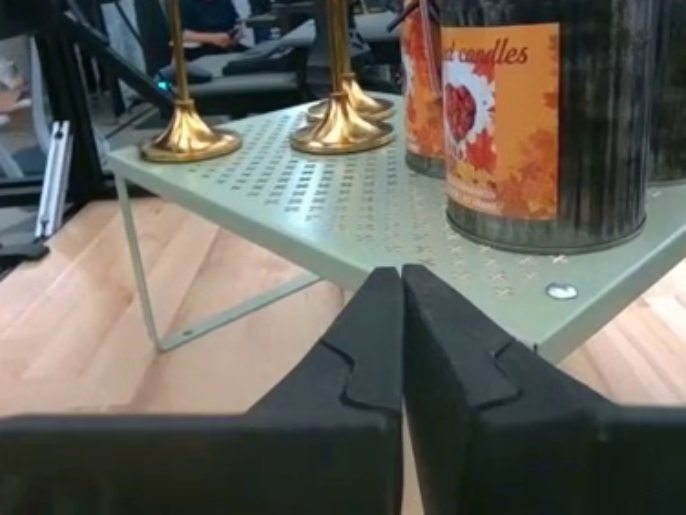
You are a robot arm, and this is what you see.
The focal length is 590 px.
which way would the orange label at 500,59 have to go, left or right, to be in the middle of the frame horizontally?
left
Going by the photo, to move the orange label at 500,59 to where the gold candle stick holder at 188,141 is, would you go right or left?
left
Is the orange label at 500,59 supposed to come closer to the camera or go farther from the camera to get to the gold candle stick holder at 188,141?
farther
